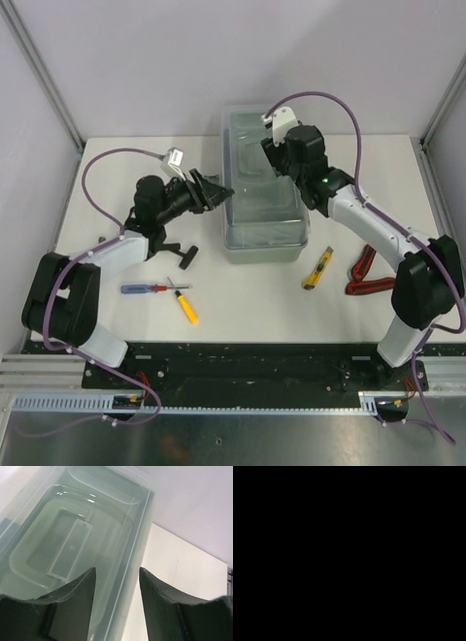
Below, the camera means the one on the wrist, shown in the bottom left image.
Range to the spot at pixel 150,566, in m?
It's about 0.443 meters away.
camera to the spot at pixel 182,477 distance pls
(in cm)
It's roughly 35.1 centimeters from the lens.
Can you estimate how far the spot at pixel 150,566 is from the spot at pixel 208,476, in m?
About 0.272 meters apart.
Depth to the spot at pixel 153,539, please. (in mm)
Approximately 482 millimeters.
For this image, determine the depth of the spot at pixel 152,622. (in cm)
Approximately 9.2 centimeters.
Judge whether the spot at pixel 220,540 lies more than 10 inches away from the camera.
yes
